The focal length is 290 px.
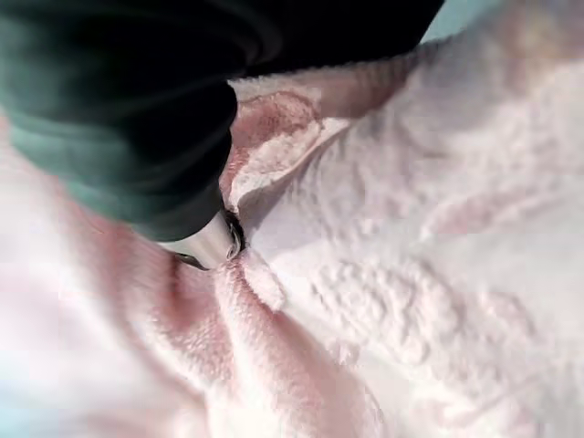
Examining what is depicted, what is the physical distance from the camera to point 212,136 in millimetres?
83

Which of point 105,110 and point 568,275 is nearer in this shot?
point 105,110

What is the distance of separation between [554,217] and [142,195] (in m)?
0.180

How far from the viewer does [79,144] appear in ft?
0.223

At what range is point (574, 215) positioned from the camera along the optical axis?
13.3cm

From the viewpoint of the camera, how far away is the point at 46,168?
0.077 meters

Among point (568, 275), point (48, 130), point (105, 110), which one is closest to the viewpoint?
point (105, 110)

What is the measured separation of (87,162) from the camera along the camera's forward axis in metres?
0.071

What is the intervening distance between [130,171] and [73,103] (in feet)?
0.048

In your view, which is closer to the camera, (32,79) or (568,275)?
(32,79)

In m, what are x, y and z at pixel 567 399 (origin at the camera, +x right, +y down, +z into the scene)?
(0.127, 0.073, 0.124)

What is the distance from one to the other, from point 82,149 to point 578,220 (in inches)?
7.68

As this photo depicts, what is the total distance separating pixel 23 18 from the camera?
4.3 centimetres

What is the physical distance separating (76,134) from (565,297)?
0.650 feet

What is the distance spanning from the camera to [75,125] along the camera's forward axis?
2.46 inches

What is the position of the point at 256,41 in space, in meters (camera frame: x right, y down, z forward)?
(-0.005, -0.044, 0.067)

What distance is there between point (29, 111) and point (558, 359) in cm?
21.1

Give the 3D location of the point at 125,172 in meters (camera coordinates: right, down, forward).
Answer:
(-0.036, -0.015, 0.069)

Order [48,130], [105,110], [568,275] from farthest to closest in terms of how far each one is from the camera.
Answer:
[568,275] → [48,130] → [105,110]

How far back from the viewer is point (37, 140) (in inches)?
2.70

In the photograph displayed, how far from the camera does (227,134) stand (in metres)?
0.092

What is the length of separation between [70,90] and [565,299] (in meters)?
0.196

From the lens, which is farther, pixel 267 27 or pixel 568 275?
pixel 568 275
